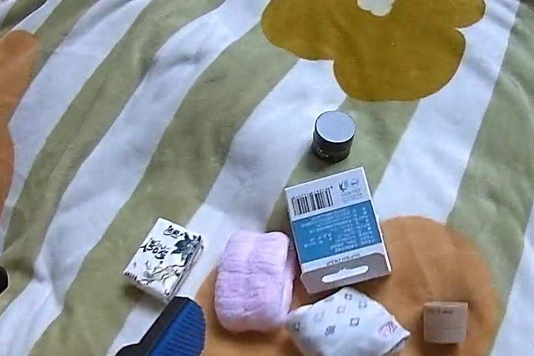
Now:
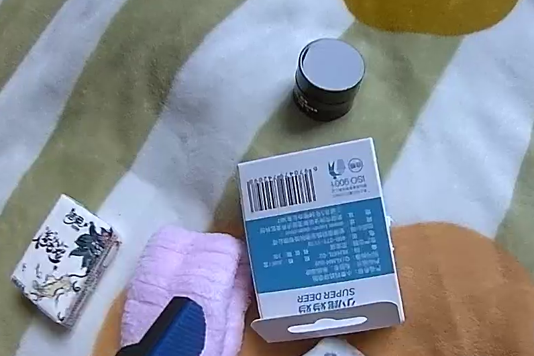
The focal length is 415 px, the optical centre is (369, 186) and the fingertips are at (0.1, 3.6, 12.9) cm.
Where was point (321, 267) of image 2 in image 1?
[339, 243]
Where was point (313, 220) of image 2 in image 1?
[332, 216]
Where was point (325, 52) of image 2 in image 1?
[330, 119]
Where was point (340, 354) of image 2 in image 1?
[354, 294]
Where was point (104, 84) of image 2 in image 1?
[180, 146]
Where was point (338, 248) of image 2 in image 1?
[348, 230]
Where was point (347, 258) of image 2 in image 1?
[354, 236]
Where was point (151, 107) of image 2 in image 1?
[216, 160]
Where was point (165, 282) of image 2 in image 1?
[245, 258]
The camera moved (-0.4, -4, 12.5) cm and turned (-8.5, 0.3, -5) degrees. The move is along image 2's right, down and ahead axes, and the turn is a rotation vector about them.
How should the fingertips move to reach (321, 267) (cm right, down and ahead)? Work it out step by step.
Match in image 1: (339, 243)
Lens distortion: small
Corrected for the turn = (339, 243) rotated by (8.5, -0.3, 5) degrees = (335, 178)
Shift in y = 178 − 267 = -89 px
Pixels from centre = 178 − 186 = -8 px
Depth = (focal length × move down − pixels from centre × move ahead) / shift = (415 × (-4) − (-8) × 12.5) / (-89) = (-1660 − (-100)) / (-89) = -1560 / (-89) = 17.5 cm
Right of the camera = (x − centre x) × depth / focal length = (321 − 369) × 17.5 / 415 = -2.0 cm
Down from the camera = (y − centre y) × depth / focal length = (267 − 186) × 17.5 / 415 = 3.4 cm
From the fingertips = (right, down, depth) − fingertips = (-2.0, 3.4, 17.5) − (0.1, 3.6, 12.9) = (-2.1, -0.2, 4.6) cm
Between the fingers? no
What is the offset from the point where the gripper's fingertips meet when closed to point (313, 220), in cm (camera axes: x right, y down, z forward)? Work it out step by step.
Match in image 1: (332, 216)
Lens distortion: small
Corrected for the turn = (332, 216) rotated by (8.5, -0.3, 5) degrees = (330, 151)
Shift in y = 151 − 220 = -69 px
Pixels from centre = 151 − 186 = -35 px
Depth = (focal length × move down − pixels from centre × move ahead) / shift = (415 × (-4) − (-35) × 12.5) / (-69) = (-1660 − (-437.5)) / (-69) = -1222.5 / (-69) = 17.7 cm
Right of the camera = (x − centre x) × depth / focal length = (313 − 369) × 17.7 / 415 = -2.4 cm
Down from the camera = (y − centre y) × depth / focal length = (220 − 186) × 17.7 / 415 = 1.5 cm
From the fingertips = (right, down, depth) − fingertips = (-2.4, 1.5, 17.7) − (0.1, 3.6, 12.9) = (-2.5, -2.1, 4.8) cm
Between the fingers? no
